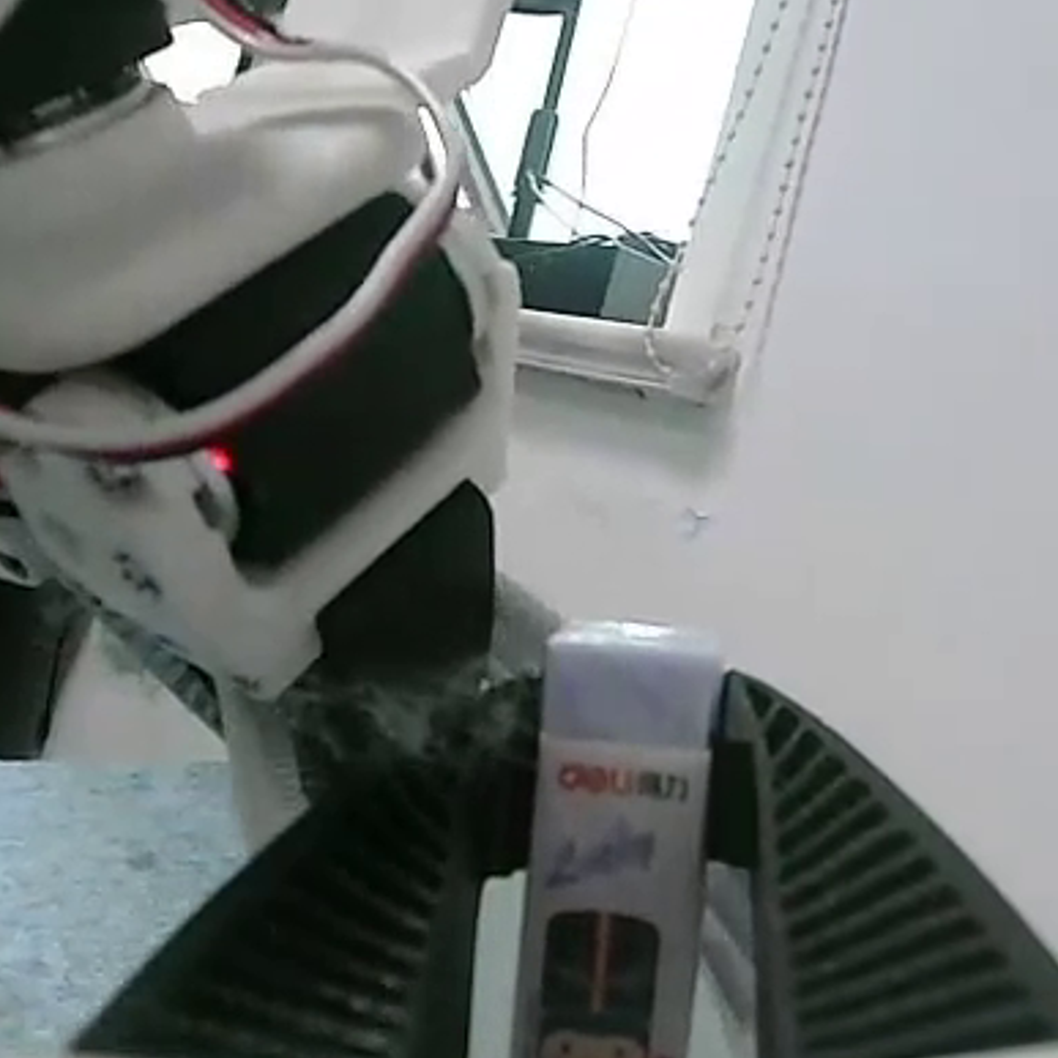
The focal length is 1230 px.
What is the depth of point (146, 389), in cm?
11.7
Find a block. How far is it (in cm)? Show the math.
Location: (611, 898)
Edges: (528, 865), (703, 880)
Size in pixels = √((703 − 528)² + (880 − 865)²) = 176 px
Physical size ≈ 1.7 cm
Distance from the camera = focal length × physical size / size in pixels = 1230 × 1.7 / 176 = 11.9 cm
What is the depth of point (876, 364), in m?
0.617
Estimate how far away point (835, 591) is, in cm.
60.5
